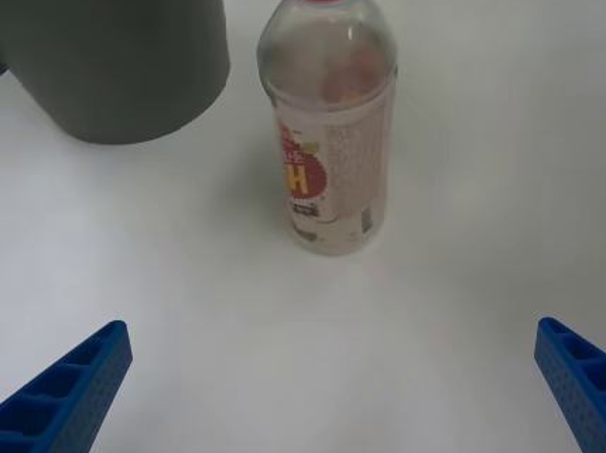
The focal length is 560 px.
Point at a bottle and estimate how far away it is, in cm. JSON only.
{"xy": [328, 67], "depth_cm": 24.2}
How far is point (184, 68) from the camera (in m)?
0.397
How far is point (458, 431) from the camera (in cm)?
30.3
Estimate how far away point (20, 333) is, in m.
0.340
